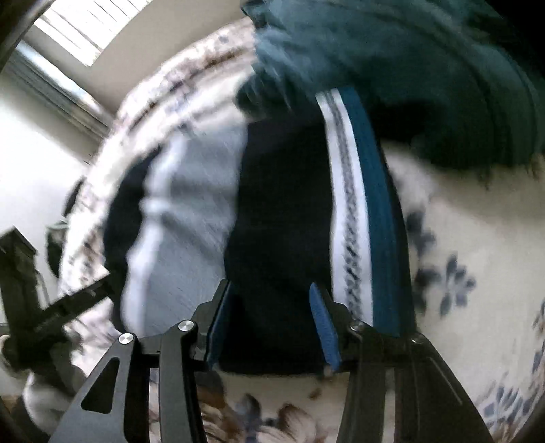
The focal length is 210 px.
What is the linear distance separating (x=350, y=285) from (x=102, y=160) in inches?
37.86

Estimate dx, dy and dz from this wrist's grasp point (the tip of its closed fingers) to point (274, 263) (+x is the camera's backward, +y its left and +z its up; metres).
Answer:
(-0.002, -0.001, 0.017)

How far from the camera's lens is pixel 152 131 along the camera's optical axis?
0.464 meters

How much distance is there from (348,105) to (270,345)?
203 mm

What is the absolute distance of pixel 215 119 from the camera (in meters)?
0.360

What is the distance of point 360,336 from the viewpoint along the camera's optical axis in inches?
2.71

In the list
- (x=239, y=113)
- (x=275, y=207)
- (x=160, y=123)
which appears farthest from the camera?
(x=160, y=123)

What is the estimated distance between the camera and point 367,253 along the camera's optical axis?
11.5 centimetres

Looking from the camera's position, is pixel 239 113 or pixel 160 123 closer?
pixel 239 113

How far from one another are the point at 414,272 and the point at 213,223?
7.54 inches

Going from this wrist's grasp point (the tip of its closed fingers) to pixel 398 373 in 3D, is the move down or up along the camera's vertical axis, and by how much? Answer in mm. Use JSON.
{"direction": "down", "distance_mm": 19}

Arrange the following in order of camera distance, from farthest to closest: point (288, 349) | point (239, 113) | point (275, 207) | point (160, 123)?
point (160, 123) → point (239, 113) → point (275, 207) → point (288, 349)

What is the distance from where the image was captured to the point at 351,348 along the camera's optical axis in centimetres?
6.6

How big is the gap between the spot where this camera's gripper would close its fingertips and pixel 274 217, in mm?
49

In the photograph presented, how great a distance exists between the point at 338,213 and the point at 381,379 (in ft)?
0.335

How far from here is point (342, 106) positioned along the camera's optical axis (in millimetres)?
157

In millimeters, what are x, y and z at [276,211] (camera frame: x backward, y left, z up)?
(-144, -4, 14)

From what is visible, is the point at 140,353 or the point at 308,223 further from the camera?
the point at 308,223

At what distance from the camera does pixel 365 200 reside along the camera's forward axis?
0.411 feet

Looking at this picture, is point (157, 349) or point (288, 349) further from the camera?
point (288, 349)

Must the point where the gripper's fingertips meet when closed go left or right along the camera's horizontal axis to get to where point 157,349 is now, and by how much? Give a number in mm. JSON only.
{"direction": "left", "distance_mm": 46}

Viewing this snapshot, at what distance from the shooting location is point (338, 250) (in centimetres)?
12.2

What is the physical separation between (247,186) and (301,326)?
0.351 feet

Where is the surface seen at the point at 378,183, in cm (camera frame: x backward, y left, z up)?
(-12.6, -7.4, 3.3)

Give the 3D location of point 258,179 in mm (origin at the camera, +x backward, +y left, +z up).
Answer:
(-157, 9, 41)

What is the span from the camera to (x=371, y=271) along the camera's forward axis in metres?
0.111

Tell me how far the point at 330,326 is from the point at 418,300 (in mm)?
143
